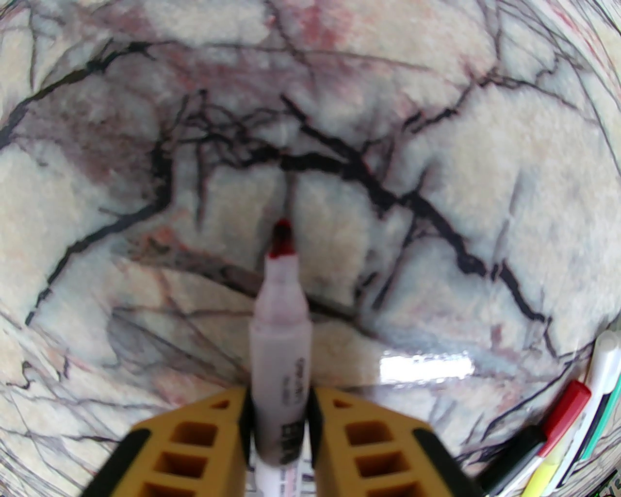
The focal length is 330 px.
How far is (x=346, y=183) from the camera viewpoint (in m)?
0.078

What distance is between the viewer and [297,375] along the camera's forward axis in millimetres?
76

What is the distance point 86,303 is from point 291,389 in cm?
6.9

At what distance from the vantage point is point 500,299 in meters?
0.081

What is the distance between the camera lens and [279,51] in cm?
7.2

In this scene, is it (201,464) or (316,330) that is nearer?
(201,464)

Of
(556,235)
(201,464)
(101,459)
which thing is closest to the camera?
(201,464)

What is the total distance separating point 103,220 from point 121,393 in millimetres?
62

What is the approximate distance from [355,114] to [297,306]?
48 mm

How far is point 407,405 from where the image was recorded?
9.0 cm

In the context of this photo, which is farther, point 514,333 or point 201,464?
point 514,333

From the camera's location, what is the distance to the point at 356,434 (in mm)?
70

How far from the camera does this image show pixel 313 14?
0.229 ft

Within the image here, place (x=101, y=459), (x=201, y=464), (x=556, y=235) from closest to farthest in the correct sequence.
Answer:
(x=201, y=464)
(x=556, y=235)
(x=101, y=459)

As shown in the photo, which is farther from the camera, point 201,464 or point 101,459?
point 101,459

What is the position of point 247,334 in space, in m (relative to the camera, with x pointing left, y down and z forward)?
(0.010, 0.026, 0.087)

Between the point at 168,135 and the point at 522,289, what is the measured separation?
0.115m

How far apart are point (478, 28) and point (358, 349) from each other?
0.104 meters

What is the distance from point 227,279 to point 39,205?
7.0 centimetres

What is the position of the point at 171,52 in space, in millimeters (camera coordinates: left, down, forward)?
(31, -51, 73)

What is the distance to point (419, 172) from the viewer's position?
0.250ft

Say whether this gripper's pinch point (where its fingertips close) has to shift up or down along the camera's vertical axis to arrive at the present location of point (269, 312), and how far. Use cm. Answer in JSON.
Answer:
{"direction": "up", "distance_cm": 2.9}

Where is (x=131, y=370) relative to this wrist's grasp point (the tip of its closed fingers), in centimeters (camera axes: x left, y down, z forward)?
(4.6, -0.2, 0.1)

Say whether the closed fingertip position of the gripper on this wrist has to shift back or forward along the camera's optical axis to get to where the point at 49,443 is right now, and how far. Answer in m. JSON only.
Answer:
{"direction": "forward", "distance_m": 0.019}

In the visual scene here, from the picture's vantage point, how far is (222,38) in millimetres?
72

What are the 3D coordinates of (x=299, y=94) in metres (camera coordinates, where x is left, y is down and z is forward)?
(-0.004, -0.035, 0.074)

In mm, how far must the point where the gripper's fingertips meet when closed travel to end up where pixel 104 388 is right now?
62
